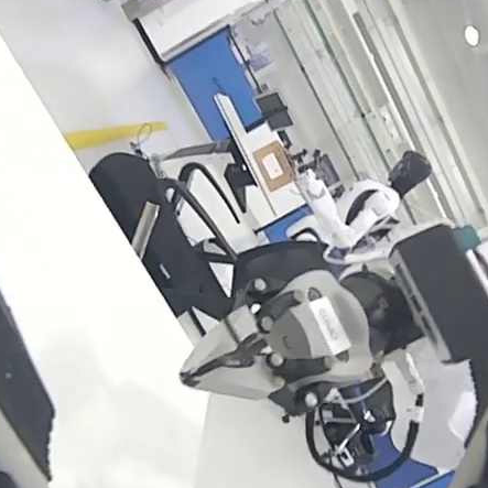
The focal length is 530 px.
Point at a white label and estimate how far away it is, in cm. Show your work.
Location: (325, 312)
Edges: (318, 298), (341, 351)
Apparent size = sqrt((341 - 318)^2 + (351 - 298)^2) = 58 px
Actual size: about 3.6 cm
Depth = focal length * actual size / apparent size = 530 * 3.6 / 58 = 32.9 cm
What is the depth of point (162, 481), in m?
0.507
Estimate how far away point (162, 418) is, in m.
0.576
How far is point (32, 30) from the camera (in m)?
2.797
